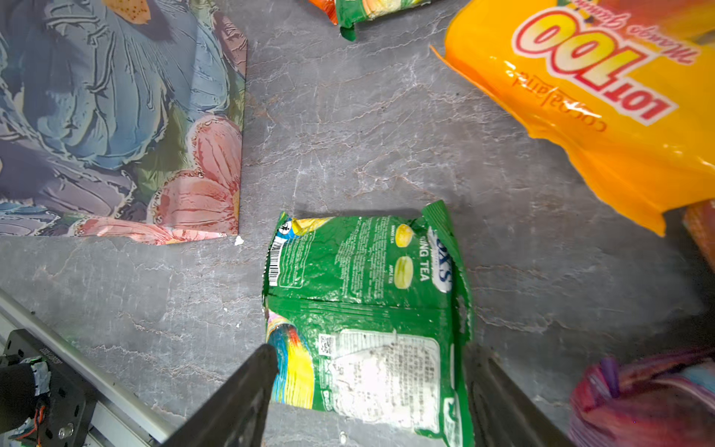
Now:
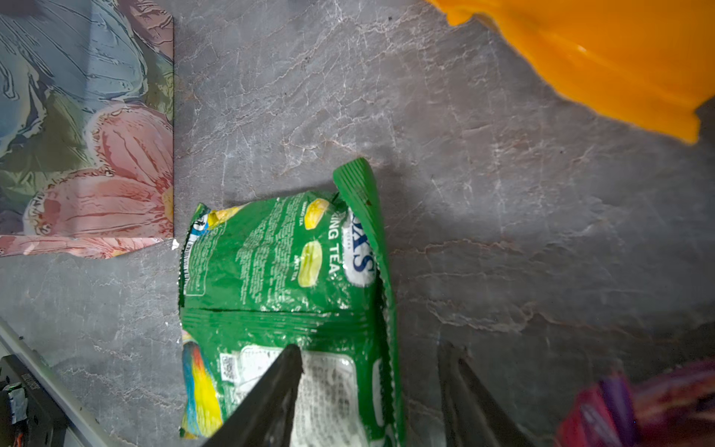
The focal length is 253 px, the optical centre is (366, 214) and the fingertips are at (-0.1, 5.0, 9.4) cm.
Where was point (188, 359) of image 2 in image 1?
[283, 337]
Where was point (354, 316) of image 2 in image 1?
[439, 312]
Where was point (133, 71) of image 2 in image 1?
[221, 88]
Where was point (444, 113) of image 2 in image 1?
[495, 173]
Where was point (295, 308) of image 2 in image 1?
[392, 304]
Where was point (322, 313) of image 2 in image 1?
[415, 308]
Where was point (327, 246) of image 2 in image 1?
[417, 261]
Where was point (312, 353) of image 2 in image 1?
[404, 336]
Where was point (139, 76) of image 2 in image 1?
[224, 92]
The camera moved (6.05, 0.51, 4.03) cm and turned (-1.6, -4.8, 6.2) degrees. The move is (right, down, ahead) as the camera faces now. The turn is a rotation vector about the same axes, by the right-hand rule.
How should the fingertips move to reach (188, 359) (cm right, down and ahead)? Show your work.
Match in image 1: (283, 337)
Lens distortion: small
Corrected for the turn = (283, 337) rotated by (1.6, 4.8, -6.2) degrees = (320, 333)
Shift in x = 320 - 188 = 132 px
Pixels from centre = 320 - 366 = -46 px
Depth = (focal length · move right - pixels from centre · move ahead) / shift = (253 · 6.05 - (-46) · 4.03) / 132 = (1530.65 - (-185.38)) / 132 = 1716.03 / 132 = 13.0 cm
Right of the camera ≈ -9.2 cm
Down from the camera ≈ 7.0 cm
From the fingertips = (right, down, depth) - fingertips = (-9.2, 7.0, 13.0) - (-0.1, 5.0, 9.4) = (-9.1, 2.0, 3.6) cm
If I closed now, would that point be between the fingertips? no
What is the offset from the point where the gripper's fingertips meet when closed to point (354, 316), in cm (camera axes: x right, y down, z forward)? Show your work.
Match in image 1: (439, 312)
Lens distortion: small
Corrected for the turn = (439, 312) rotated by (1.6, 4.8, -6.2) degrees = (472, 297)
Shift in x = 472 - 354 = 118 px
Pixels from centre = 472 - 366 = 106 px
Depth = (focal length · move right - pixels from centre · move ahead) / shift = (253 · 6.05 - 106 · 4.03) / 118 = (1530.65 - 427.18) / 118 = 1103.47 / 118 = 9.4 cm
Right of the camera ≈ -0.4 cm
Down from the camera ≈ 3.5 cm
From the fingertips = (right, down, depth) - fingertips = (-0.4, 3.5, 9.4) - (-0.1, 5.0, 9.4) = (-0.3, -1.5, 0.0) cm
If I closed now, would that point be between the fingertips? maybe
